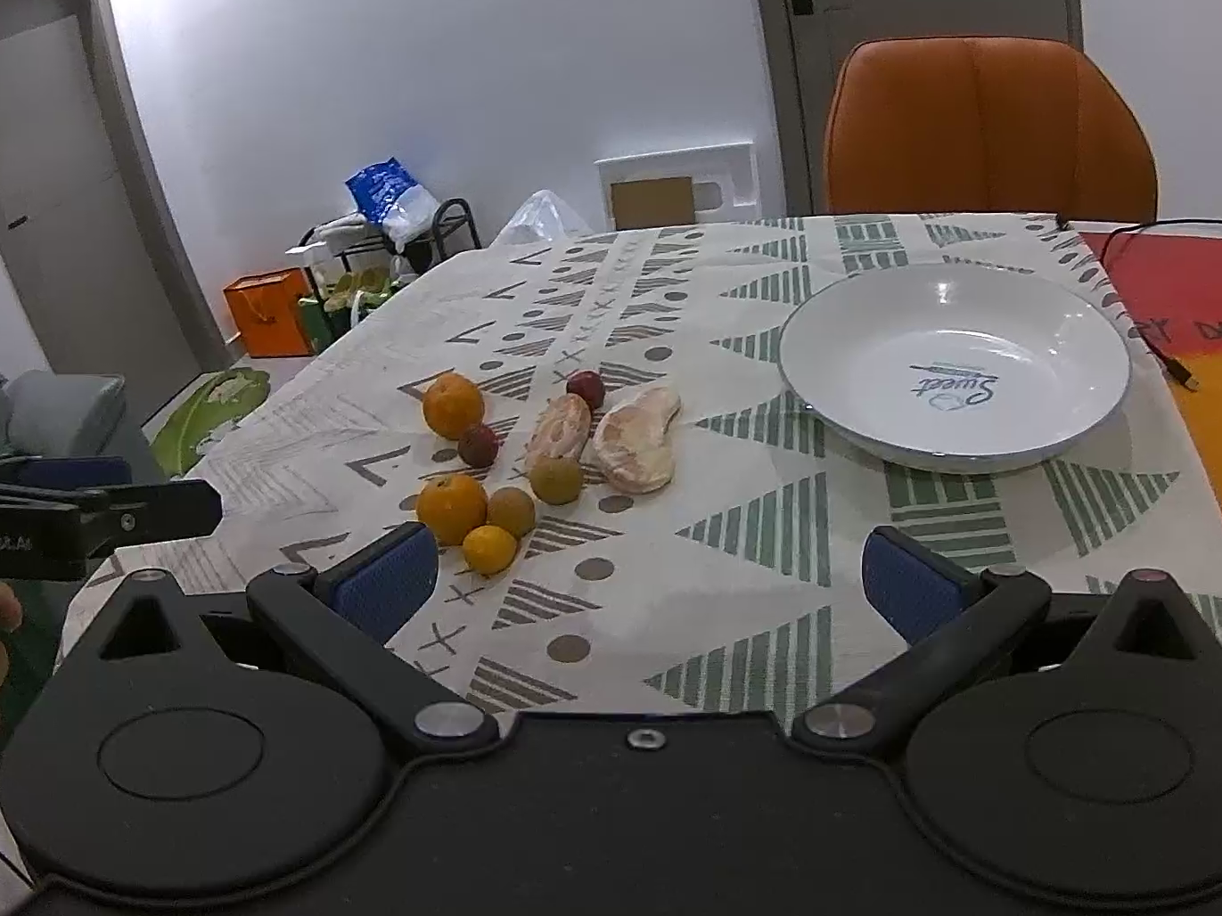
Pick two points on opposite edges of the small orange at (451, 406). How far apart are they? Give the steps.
Real size ≈ 4.0 cm
Edge pixels: (431, 428), (474, 384)
Apparent size = √((474 − 431)² + (428 − 384)²) = 62 px
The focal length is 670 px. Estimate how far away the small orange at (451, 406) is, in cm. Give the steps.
Depth = focal length × real size / apparent size = 670 × 4.0 / 62 = 43.2 cm
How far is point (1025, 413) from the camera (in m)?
0.324
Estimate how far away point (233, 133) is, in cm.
212.9
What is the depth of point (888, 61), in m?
0.765
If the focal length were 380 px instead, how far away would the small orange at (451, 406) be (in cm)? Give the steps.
Depth = focal length × real size / apparent size = 380 × 4.0 / 62 = 24.5 cm
